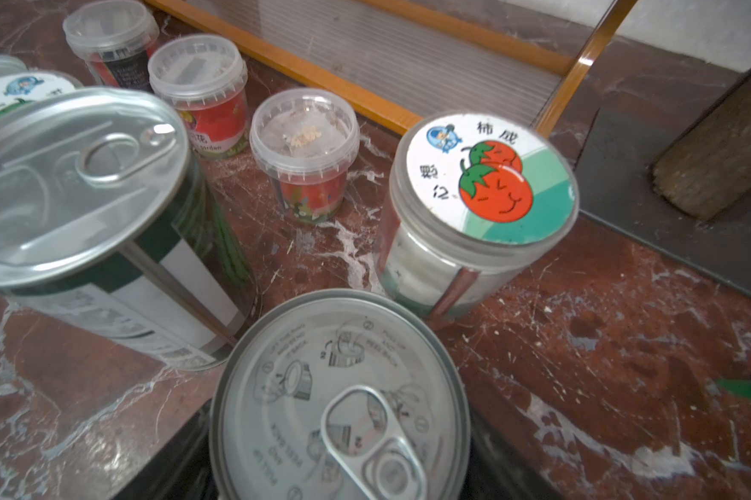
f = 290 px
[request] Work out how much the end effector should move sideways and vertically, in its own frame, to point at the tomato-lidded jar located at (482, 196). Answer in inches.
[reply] The gripper should go 2.5in to the right and 1.9in up.
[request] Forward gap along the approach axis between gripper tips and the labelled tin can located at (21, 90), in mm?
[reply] Approx. 118mm.
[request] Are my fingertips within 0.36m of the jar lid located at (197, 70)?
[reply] yes
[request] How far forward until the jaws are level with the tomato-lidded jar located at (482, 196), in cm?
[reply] About 6.2cm.
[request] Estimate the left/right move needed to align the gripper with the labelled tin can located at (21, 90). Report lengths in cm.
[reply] About 17.9cm to the left.
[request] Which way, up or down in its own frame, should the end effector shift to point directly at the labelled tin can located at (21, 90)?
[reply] In the gripper's frame, pointing straight at the labelled tin can located at (21, 90) requires the gripper to move up.
